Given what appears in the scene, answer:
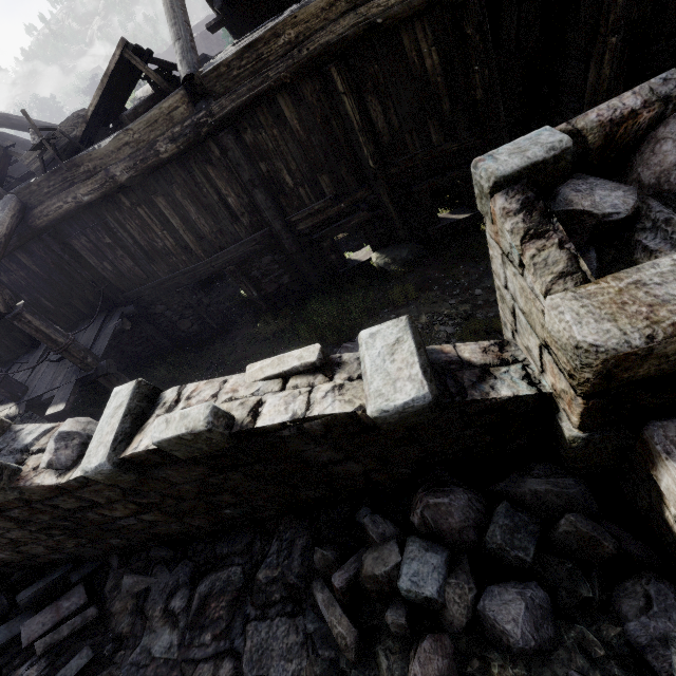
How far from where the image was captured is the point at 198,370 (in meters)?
8.89

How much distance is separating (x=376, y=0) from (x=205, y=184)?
4430 millimetres

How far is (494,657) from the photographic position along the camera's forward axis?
2.36 metres

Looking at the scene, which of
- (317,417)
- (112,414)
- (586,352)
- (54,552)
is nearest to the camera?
(586,352)

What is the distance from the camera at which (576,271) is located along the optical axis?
1.78 metres

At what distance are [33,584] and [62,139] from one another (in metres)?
8.50

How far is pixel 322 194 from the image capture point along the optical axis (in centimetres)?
751

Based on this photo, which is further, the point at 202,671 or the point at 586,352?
the point at 202,671

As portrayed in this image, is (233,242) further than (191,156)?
Yes

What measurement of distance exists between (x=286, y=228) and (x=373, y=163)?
2.36m

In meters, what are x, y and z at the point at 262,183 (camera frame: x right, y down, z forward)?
(-1.60, -3.29, 7.18)

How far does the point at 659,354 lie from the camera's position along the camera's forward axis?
4.99ft

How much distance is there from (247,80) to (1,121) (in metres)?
10.5

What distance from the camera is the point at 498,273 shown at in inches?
105

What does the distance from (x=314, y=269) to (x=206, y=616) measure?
6904mm

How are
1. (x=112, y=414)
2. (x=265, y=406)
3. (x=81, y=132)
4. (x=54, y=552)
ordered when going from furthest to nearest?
(x=81, y=132) → (x=54, y=552) → (x=112, y=414) → (x=265, y=406)

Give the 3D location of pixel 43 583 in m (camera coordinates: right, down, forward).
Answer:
(-4.07, 3.39, 4.67)

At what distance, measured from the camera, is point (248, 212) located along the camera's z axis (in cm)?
764

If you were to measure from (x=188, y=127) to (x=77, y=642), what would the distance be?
8076mm

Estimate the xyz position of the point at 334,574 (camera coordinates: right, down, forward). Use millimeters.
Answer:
(-36, 2270, 3250)

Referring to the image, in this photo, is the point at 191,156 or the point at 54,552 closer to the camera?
the point at 54,552

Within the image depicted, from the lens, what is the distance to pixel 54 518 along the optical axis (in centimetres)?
371

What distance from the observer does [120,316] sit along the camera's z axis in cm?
877
